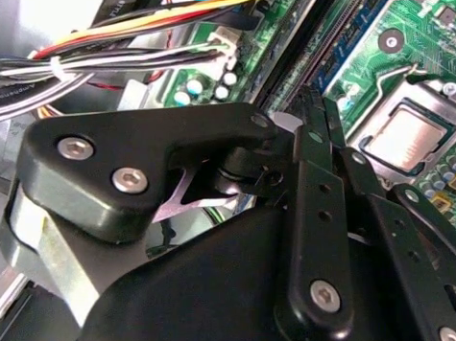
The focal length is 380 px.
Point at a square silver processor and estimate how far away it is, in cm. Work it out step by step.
Pixel: (408, 136)
Edge pixels: (389, 164), (422, 115)
Size in pixels = sqrt((422 - 389)^2 + (164 - 115)^2) = 59 px
True size ≈ 3.2 cm
Depth = focal length * true size / size in pixels = 380 * 3.2 / 59 = 20.6 cm
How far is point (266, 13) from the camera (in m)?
0.17
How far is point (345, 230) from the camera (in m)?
0.08
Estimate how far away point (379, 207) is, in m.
0.10
